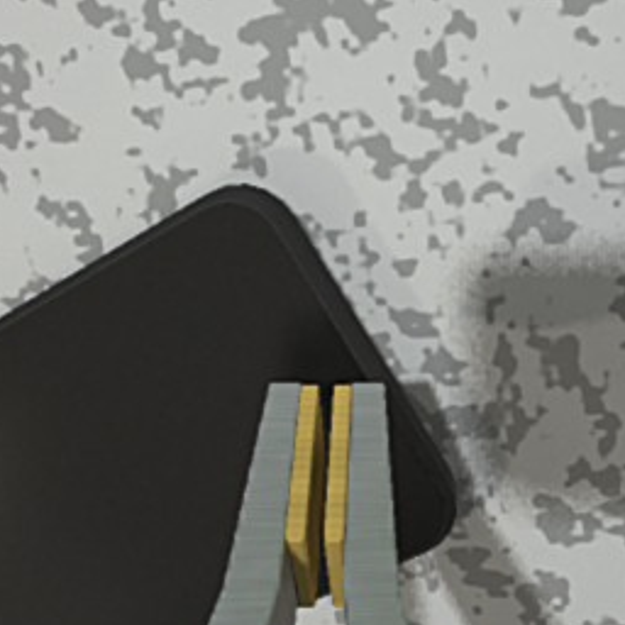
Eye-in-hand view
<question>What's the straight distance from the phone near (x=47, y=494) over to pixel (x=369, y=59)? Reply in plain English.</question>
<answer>The distance from the phone near (x=47, y=494) to pixel (x=369, y=59) is 0.100 m.</answer>
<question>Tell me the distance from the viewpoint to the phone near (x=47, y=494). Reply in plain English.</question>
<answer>The distance between the lens and the phone near (x=47, y=494) is 0.158 m.</answer>
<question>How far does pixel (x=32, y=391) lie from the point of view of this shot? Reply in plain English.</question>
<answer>The camera is separated from pixel (x=32, y=391) by 0.151 m.</answer>
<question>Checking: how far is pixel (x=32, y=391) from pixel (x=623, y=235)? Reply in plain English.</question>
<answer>The 3D distance between pixel (x=32, y=391) and pixel (x=623, y=235) comes to 0.108 m.</answer>
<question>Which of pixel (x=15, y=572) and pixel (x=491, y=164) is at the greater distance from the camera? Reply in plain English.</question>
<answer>From the camera's viewpoint, the farther of pixel (x=15, y=572) and pixel (x=491, y=164) is pixel (x=15, y=572).</answer>
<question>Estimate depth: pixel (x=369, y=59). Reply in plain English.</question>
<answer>The camera is separated from pixel (x=369, y=59) by 0.126 m.</answer>
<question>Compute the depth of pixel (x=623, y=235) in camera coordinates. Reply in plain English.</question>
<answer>The depth of pixel (x=623, y=235) is 0.126 m.</answer>
